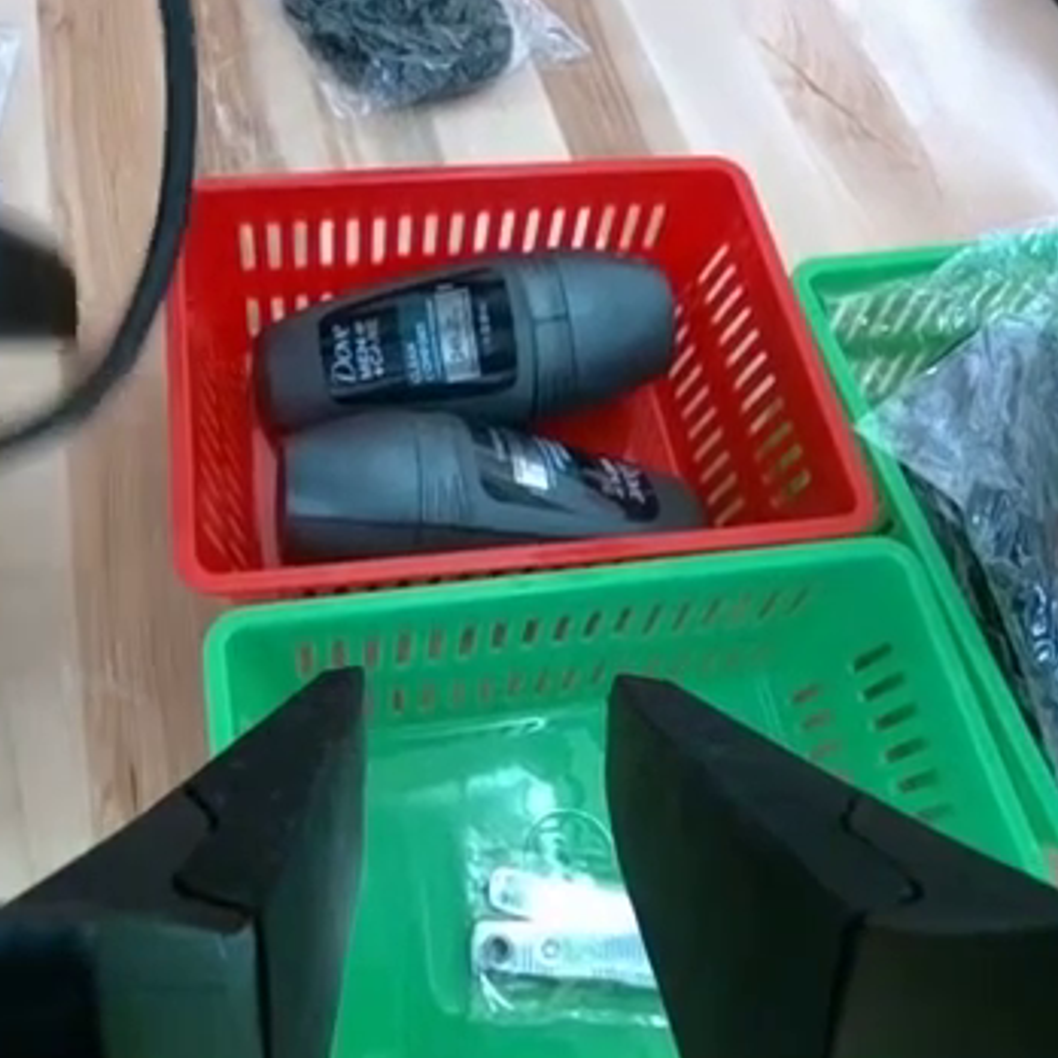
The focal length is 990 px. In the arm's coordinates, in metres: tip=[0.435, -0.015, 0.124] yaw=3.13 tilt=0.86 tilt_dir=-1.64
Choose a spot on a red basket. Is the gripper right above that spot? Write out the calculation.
Red basket: at (302, 238)
Where the gripper would land: (405, 896)
Error right in the image ~ -0.030 m
Error up in the image ~ 0.159 m
Image right, in the arm's axes = (cos(yaw), sin(yaw)) = (cos(3.13), sin(3.13)) = (-1.000, 0.012)
Image up, in the arm's axes = (-sin(yaw), cos(yaw)) = (-0.012, -1.000)
Move = error right * image right + error up * image up = -0.030 * (-1.000, 0.012) + 0.159 * (-0.012, -1.000) = (0.028, -0.159) m
Goal = tip + move = (0.435, -0.015) + (0.028, -0.159) = (0.463, -0.174) m
Distance to move = sqrt(0.028**2 + (-0.159)**2) = 0.161 m
Lined up (within 0.02 m)? 0.161 >= 0.02, so no
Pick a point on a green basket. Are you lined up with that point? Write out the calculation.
Green basket: at (795, 633)
Where the gripper would land: (405, 896)
Error right in the image ~ 0.091 m
Error up in the image ~ 0.056 m
Image right, in the arm's axes = (cos(yaw), sin(yaw)) = (cos(3.13), sin(3.13)) = (-1.000, 0.012)
Image up, in the arm's axes = (-sin(yaw), cos(yaw)) = (-0.012, -1.000)
Move = error right * image right + error up * image up = 0.091 * (-1.000, 0.012) + 0.056 * (-0.012, -1.000) = (-0.092, -0.055) m
Goal = tip + move = (0.435, -0.015) + (-0.092, -0.055) = (0.343, -0.070) m
Distance to move = sqrt((-0.092)**2 + (-0.055)**2) = 0.107 m
Lined up (within 0.02 m)? 0.107 >= 0.02, so no
